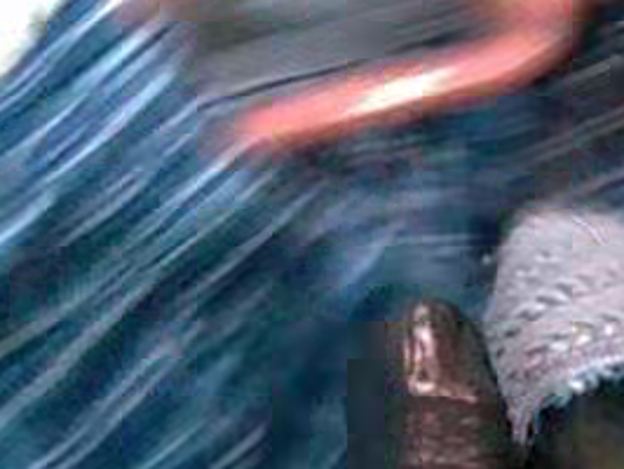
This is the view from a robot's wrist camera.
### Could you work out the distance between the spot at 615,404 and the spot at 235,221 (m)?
0.058 meters

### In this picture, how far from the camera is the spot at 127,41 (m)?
0.115 meters

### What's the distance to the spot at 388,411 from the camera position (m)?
0.067 meters

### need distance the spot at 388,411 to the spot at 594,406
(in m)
0.015 meters

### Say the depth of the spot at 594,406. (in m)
0.064 meters

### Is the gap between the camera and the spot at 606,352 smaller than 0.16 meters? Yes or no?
yes

